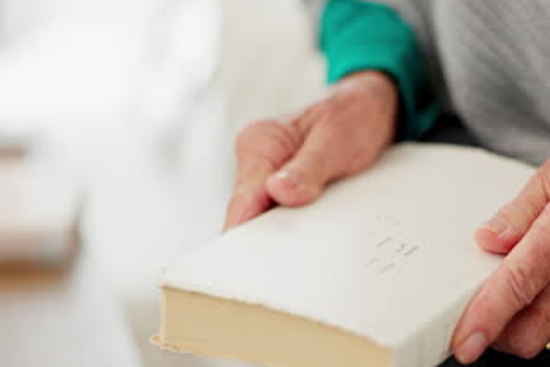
Looking through the camera, the closed book at (348, 272) is about 701 mm away.
